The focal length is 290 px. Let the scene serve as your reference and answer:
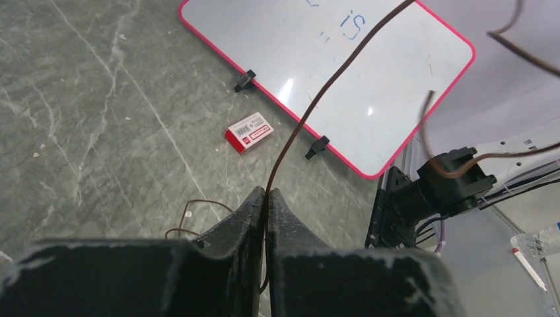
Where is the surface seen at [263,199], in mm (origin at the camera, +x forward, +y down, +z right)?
(126, 17, -7)

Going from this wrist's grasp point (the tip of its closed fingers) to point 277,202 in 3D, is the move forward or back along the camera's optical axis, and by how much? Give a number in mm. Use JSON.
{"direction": "back", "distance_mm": 31}

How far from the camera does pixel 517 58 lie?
0.546m

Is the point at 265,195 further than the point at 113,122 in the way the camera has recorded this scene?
No

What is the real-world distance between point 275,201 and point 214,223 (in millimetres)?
208

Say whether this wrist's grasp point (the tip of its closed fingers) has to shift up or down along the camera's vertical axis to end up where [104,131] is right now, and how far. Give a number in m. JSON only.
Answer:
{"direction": "up", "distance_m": 0.048}

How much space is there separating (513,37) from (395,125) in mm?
326

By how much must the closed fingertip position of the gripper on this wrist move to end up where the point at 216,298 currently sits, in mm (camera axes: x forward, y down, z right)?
(-98, 8, -5)

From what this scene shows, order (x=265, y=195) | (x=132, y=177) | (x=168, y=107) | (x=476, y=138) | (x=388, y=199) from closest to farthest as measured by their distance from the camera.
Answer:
(x=265, y=195)
(x=132, y=177)
(x=168, y=107)
(x=388, y=199)
(x=476, y=138)

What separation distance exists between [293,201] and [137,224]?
0.196 meters

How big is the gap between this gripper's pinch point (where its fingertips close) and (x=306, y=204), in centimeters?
25.7

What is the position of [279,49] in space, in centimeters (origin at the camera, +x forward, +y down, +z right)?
(45.4, -17.6, 0.1)

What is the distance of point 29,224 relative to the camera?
0.736 feet

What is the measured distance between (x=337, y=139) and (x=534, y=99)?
1.506 ft

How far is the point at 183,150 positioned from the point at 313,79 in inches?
9.12

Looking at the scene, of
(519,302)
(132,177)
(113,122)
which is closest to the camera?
(132,177)

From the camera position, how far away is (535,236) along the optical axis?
67.9 cm

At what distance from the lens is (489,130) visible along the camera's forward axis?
2.099 ft

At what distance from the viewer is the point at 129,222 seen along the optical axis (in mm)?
264

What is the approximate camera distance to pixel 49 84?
11.54 inches

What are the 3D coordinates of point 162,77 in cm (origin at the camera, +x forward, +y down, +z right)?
(38.2, -11.1, -15.7)

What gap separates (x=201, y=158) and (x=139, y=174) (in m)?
0.074

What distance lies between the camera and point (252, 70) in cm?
44.6

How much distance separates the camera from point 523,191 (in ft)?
2.082

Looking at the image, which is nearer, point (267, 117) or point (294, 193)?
point (294, 193)

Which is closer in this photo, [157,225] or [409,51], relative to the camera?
[157,225]

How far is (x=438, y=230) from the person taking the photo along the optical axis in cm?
54.1
